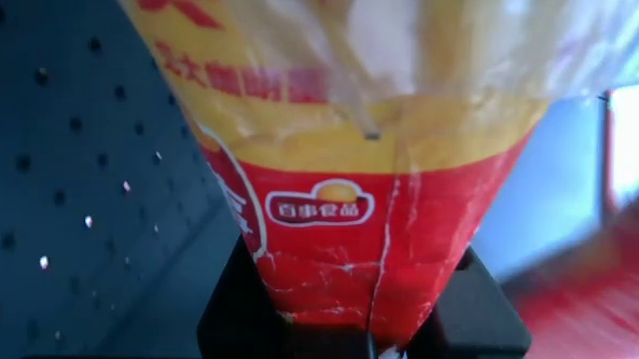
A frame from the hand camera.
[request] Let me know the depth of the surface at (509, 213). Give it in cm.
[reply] 30.7 cm
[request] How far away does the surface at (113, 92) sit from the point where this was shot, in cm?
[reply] 15.2 cm
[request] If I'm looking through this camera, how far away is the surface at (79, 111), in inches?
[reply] 5.6 in
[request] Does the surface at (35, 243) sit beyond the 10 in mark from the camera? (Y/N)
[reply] N
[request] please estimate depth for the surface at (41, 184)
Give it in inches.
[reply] 5.5 in
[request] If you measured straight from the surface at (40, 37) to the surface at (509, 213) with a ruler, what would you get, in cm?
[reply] 33.1 cm
